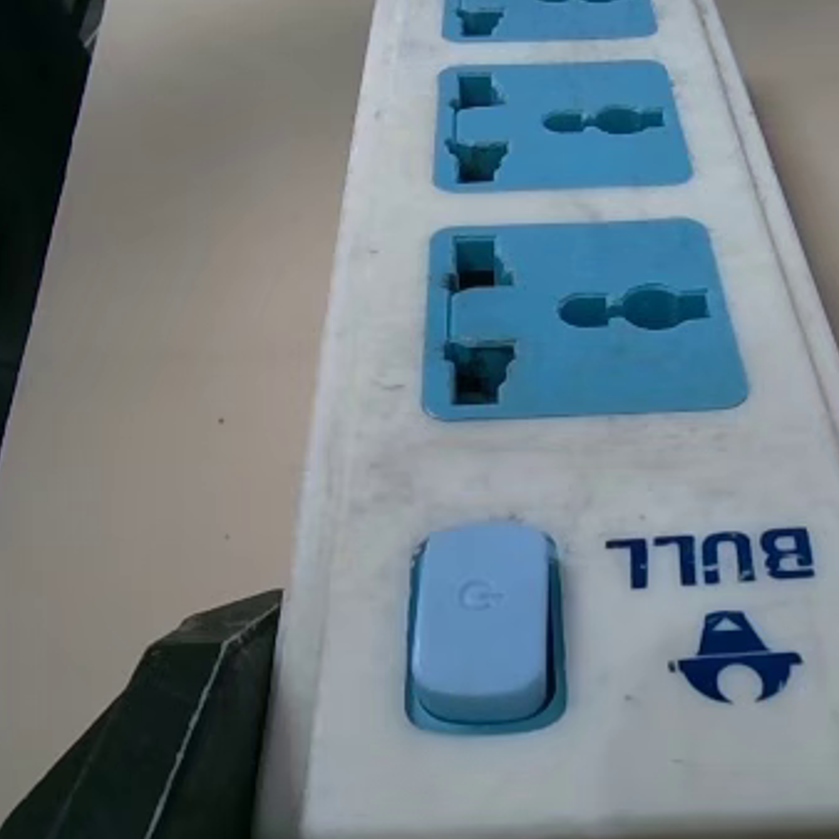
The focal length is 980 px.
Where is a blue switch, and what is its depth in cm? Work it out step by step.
Location: (482, 624)
Edge pixels: (410, 625), (562, 625)
Apparent size = 562 - 410 = 152 px
Actual size ~ 1.2 cm
Distance from the camera = focal length * actual size / apparent size = 980 * 1.2 / 152 = 7.7 cm
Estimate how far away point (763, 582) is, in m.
0.080
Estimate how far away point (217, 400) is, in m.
0.168
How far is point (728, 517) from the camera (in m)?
0.084
